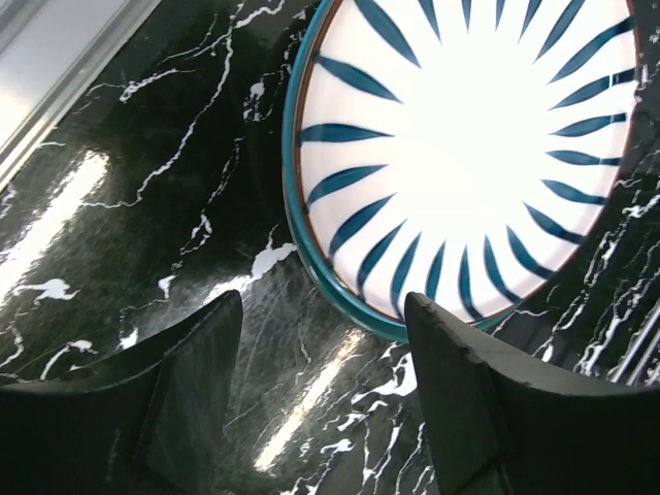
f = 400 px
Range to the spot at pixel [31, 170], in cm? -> Approximately 17 centimeters.
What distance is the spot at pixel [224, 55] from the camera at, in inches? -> 7 inches.
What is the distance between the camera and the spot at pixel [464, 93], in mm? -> It's about 196 millimeters away.
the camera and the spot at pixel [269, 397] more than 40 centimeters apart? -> No.
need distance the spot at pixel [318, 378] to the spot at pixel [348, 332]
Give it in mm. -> It's about 33 millimeters.
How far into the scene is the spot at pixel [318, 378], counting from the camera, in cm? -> Its depth is about 24 centimeters.
